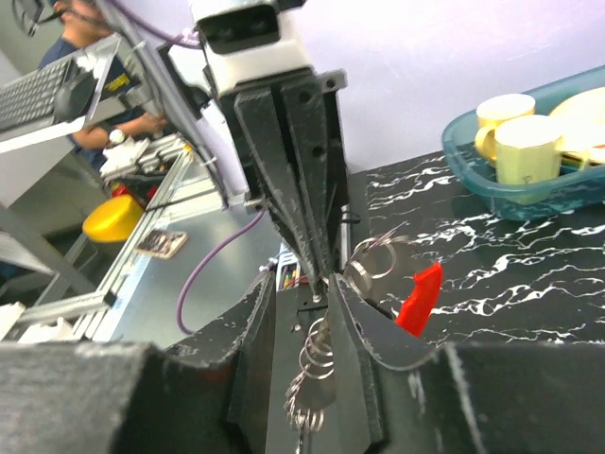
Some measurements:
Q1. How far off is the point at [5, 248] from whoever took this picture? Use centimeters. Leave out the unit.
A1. 203.2

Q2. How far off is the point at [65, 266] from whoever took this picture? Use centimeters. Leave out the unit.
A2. 220.3

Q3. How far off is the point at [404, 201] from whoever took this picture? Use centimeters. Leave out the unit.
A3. 67.2

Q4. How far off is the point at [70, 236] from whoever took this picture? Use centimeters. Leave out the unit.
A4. 286.2

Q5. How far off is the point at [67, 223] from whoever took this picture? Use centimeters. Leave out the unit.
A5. 304.3

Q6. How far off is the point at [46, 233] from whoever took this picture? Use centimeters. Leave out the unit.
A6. 303.3

